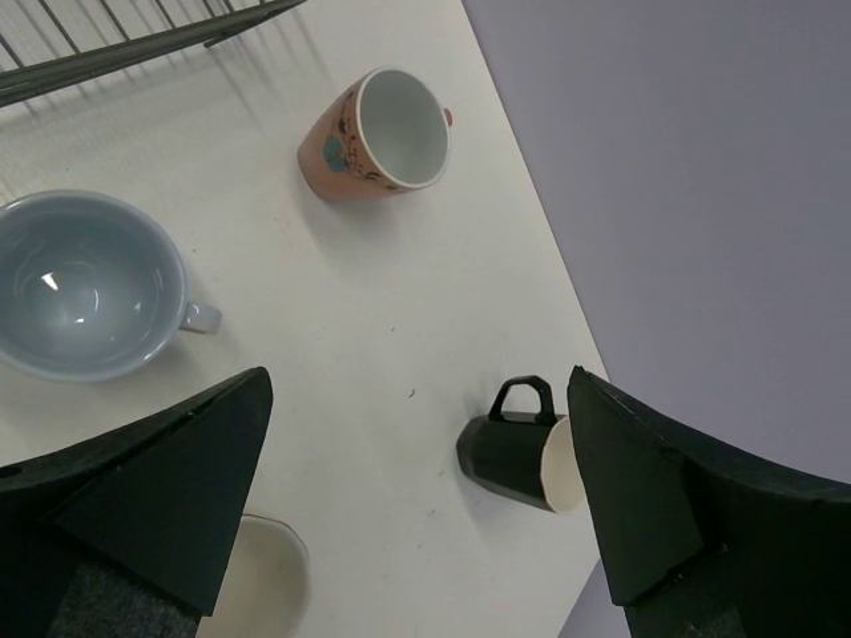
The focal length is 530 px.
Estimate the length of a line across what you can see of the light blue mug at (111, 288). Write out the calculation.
Real size ≈ 8.4 cm
Opposite edges: (111, 197), (111, 379)
Size in pixels = 379 - 197 = 182 px
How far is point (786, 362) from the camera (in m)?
0.534
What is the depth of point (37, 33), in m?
0.299
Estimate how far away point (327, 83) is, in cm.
42.8
